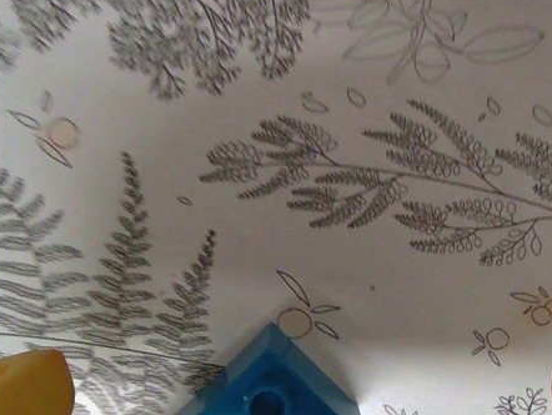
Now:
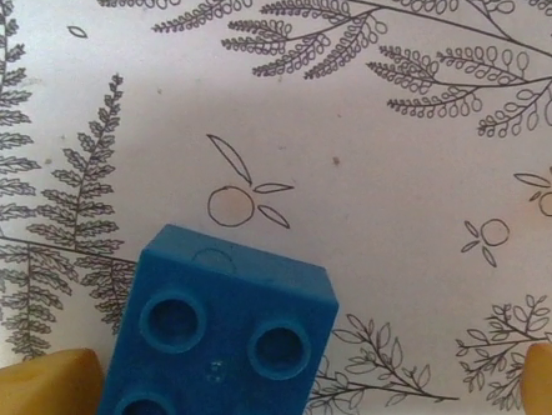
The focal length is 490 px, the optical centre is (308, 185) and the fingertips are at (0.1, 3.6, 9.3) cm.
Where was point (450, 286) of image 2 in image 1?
[464, 382]
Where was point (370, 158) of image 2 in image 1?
[398, 284]
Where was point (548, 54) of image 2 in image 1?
[531, 202]
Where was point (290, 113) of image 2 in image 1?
[337, 253]
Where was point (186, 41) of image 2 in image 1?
[261, 204]
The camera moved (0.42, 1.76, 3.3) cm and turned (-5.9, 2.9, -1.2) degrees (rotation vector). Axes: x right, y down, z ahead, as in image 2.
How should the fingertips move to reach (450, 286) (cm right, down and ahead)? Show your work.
Match in image 1: (464, 382)
Lens distortion: small
Without the rotation = (464, 382) rotated by (5.9, -2.9, 1.2) degrees = (429, 326)
Parallax in y = 326 - 286 = 40 px
Pixels from centre = 326 - 185 = 141 px
Depth = (focal length * move down - pixels from centre * move ahead) / parallax = (490 * 1.76 - 141 * 3.3) / 40 = (862.4 - 465.3) / 40 = 397.1 / 40 = 9.9 cm
Right of the camera = (x - centre x) * depth / focal length = (450 - 308) * 9.9 / 490 = 2.9 cm
Down from the camera = (y - centre y) * depth / focal length = (286 - 185) * 9.9 / 490 = 2.0 cm
From the fingertips = (right, down, depth) - fingertips = (2.9, 2.0, 9.9) - (0.1, 3.6, 9.3) = (2.8, -1.6, 0.6) cm
Between the fingers? maybe
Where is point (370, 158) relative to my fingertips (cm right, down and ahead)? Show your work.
Match in image 1: (398, 284)
Lens distortion: small
Without the rotation = (398, 284) rotated by (5.9, -2.9, 1.2) degrees = (370, 233)
Parallax in y = 233 - 158 = 75 px
Pixels from centre = 233 - 185 = 48 px
Depth = (focal length * move down - pixels from centre * move ahead) / parallax = (490 * 1.76 - 48 * 3.3) / 75 = (862.4 - 158.4) / 75 = 704 / 75 = 9.4 cm
Right of the camera = (x - centre x) * depth / focal length = (370 - 308) * 9.4 / 490 = 1.2 cm
Down from the camera = (y - centre y) * depth / focal length = (158 - 185) * 9.4 / 490 = -0.5 cm
From the fingertips = (right, down, depth) - fingertips = (1.2, -0.5, 9.4) - (0.1, 3.6, 9.3) = (1.1, -4.1, 0.1) cm
Between the fingers? no
